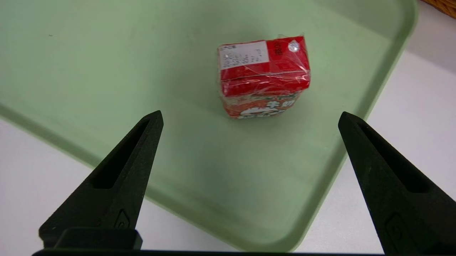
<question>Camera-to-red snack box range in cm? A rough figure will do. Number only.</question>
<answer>12</answer>
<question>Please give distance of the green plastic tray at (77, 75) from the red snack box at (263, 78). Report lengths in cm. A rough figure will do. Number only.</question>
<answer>19</answer>
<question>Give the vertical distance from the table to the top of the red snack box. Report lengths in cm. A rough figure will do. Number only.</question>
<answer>9</answer>
